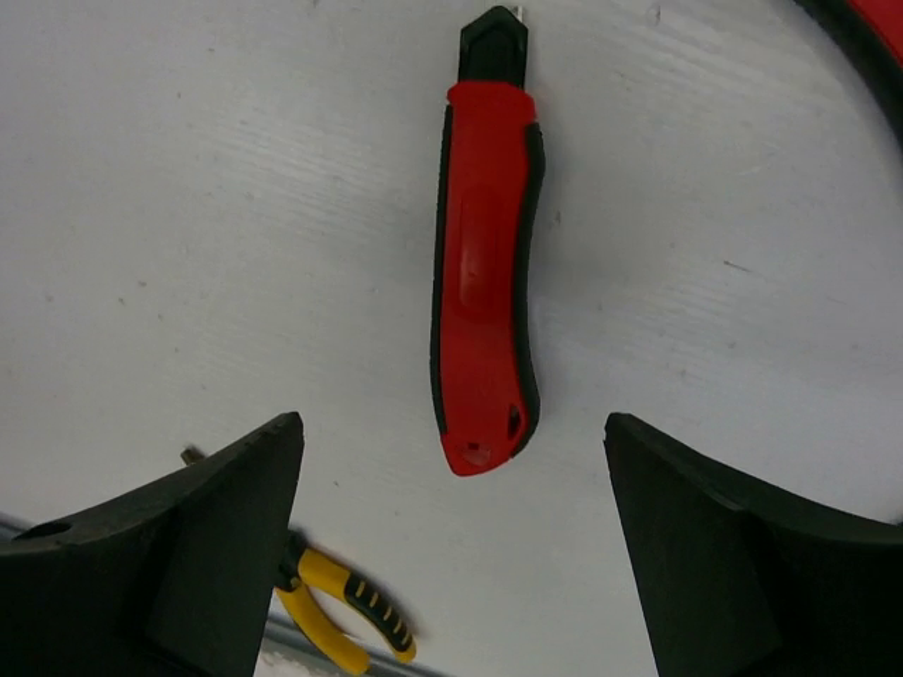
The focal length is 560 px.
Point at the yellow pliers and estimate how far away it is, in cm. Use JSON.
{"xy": [305, 570], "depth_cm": 27.8}
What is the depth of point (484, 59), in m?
0.165
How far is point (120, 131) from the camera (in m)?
0.201
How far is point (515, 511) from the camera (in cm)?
25.2
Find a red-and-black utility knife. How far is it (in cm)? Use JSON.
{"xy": [494, 161], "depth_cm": 16.7}
